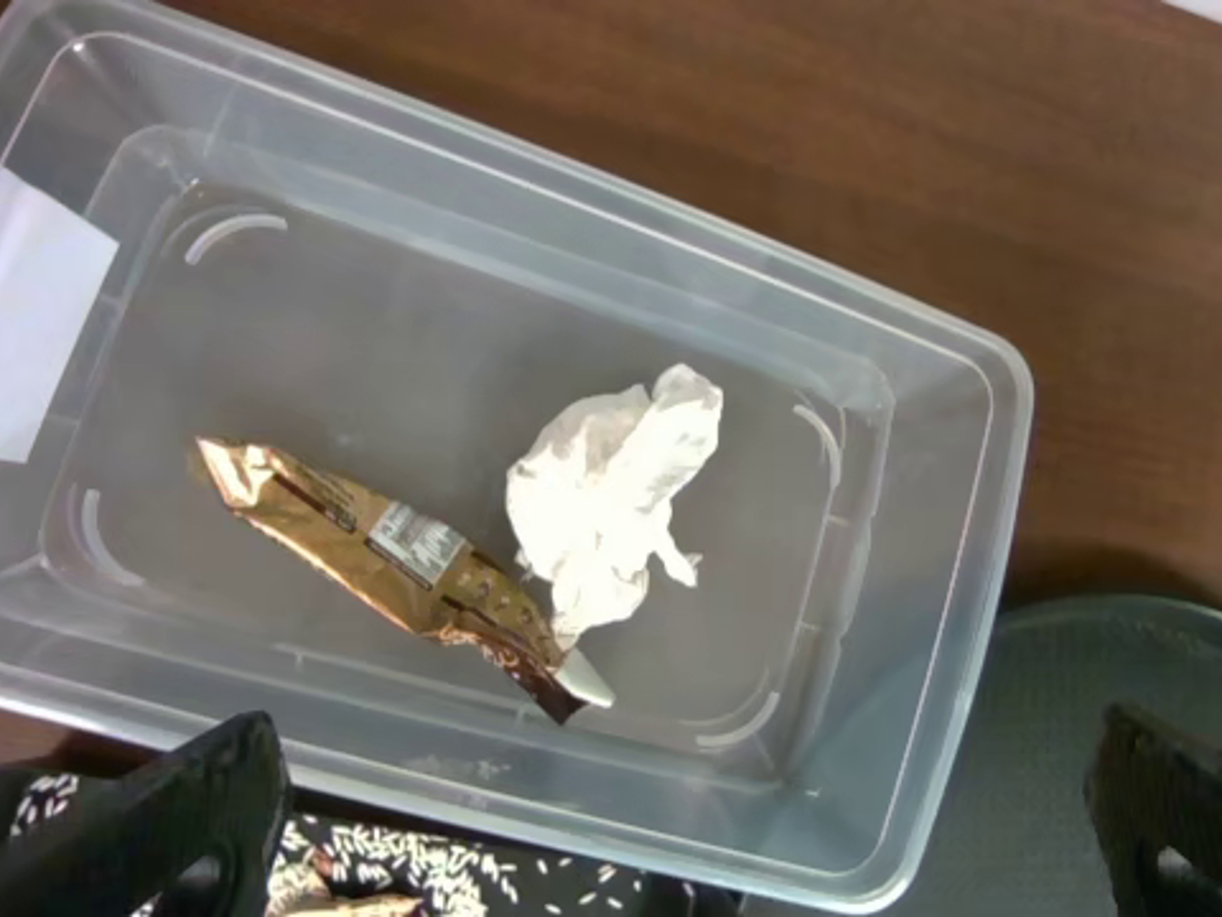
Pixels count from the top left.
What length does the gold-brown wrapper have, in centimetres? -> 13.7
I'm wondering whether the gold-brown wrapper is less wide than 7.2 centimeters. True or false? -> True.
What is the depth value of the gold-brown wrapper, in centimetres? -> 29.6
